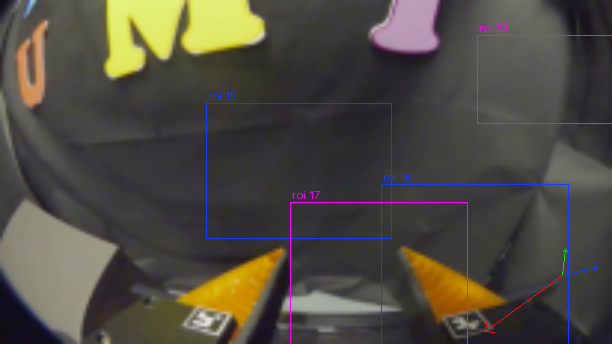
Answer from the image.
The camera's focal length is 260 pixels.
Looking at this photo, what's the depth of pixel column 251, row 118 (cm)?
44.6 centimetres
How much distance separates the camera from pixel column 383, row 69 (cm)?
37.6 centimetres
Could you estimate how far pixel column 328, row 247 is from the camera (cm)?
72.7 centimetres
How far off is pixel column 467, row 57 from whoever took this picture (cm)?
33.3 centimetres
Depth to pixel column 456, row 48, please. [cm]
33.1 centimetres
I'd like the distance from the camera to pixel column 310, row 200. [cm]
59.1 centimetres
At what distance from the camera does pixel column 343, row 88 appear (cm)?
40.3 centimetres
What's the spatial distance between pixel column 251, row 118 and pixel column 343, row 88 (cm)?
17.3 centimetres
